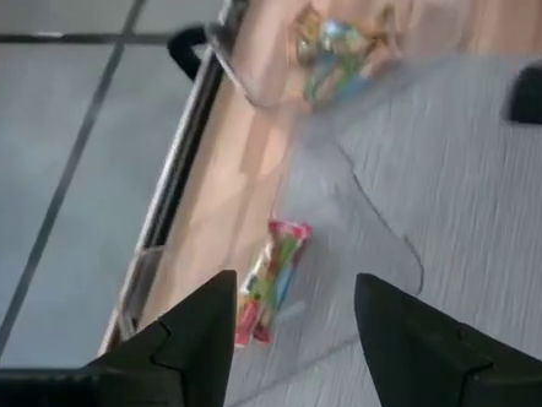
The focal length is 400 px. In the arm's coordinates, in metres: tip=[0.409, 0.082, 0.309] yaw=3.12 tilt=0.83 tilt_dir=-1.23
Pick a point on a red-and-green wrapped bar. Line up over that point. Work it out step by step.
Red-and-green wrapped bar: at (266, 281)
Spot straight below the gripper: (396, 365)
Gap right in the picture ≈ -0.111 m
Gap up in the picture ≈ 0.080 m
Picture right, in the arm's axes = (cos(yaw), sin(yaw)) = (cos(3.12), sin(3.12)) = (-1.000, 0.022)
Picture up, in the arm's axes = (-sin(yaw), cos(yaw)) = (-0.022, -1.000)
Move = gap right * picture right + gap up * picture up = -0.111 * (-1.000, 0.022) + 0.080 * (-0.022, -1.000) = (0.109, -0.082) m
New position = tip + move = (0.409, 0.082) + (0.109, -0.082) = (0.518, 0.000) m
Length of the move = sqrt(0.109^2 + (-0.082)^2) = 0.136 m
Lined up already (within 0.02 m)? 0.136 >= 0.02, so no
